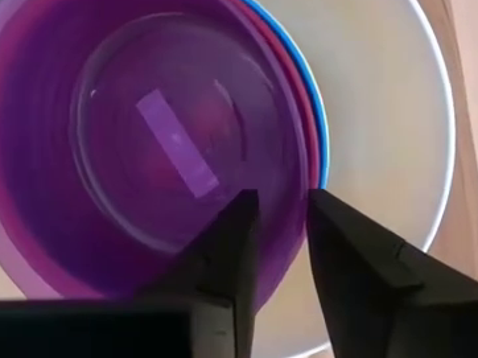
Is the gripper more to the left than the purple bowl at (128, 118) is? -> Nope
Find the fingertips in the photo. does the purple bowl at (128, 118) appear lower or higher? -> Higher
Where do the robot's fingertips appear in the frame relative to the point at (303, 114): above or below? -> Below
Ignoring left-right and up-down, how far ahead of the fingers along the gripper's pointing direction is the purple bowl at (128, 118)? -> 50 millimeters
